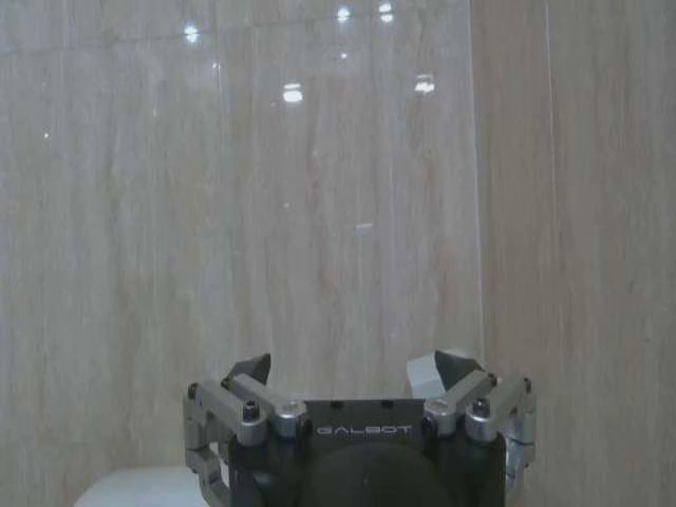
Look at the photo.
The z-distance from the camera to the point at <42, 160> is 0.69 metres.
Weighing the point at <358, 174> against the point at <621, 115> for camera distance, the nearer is the point at <621, 115>.
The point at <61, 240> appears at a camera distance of 0.69 metres.
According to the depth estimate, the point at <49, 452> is 0.68 metres from the camera.
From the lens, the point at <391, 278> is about 0.65 metres away.
